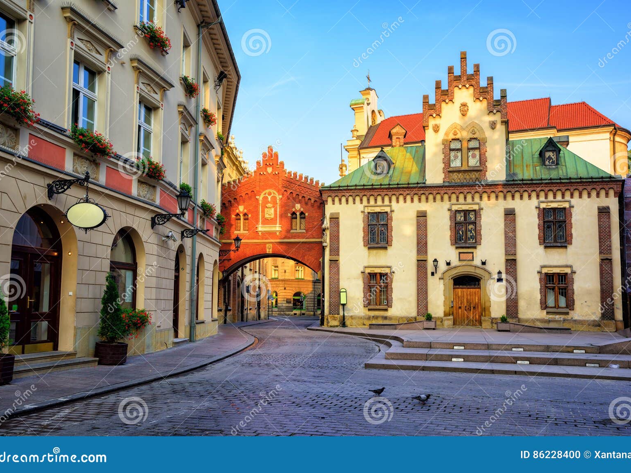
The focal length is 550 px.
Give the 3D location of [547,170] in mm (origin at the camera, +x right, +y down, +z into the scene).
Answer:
(13673, -3907, 32355)

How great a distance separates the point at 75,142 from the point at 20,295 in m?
3.59

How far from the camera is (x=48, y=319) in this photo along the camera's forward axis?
12429 mm

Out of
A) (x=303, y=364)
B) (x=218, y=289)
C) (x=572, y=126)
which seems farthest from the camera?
(x=572, y=126)

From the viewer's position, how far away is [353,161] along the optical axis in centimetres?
5402

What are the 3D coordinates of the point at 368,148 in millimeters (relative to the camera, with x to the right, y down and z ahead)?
(5012, -8296, 52107)

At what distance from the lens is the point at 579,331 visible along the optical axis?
29.0m

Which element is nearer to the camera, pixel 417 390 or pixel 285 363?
pixel 417 390

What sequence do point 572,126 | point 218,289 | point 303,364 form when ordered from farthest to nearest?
1. point 572,126
2. point 218,289
3. point 303,364

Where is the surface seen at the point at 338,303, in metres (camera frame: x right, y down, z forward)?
(1.42, 4.12, 33.78)

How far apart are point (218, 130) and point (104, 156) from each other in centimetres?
1543

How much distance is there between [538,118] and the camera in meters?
49.1

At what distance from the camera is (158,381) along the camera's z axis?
37.7ft

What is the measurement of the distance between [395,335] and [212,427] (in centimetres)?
1791

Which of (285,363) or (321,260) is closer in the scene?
(285,363)

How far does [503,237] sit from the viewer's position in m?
31.6

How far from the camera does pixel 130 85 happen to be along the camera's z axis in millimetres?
15567

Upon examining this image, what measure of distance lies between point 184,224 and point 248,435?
14.9 meters

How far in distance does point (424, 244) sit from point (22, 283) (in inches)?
964

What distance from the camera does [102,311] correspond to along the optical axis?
43.4 feet

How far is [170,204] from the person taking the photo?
18.9 m

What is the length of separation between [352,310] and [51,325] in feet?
74.4

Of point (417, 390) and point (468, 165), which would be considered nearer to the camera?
point (417, 390)
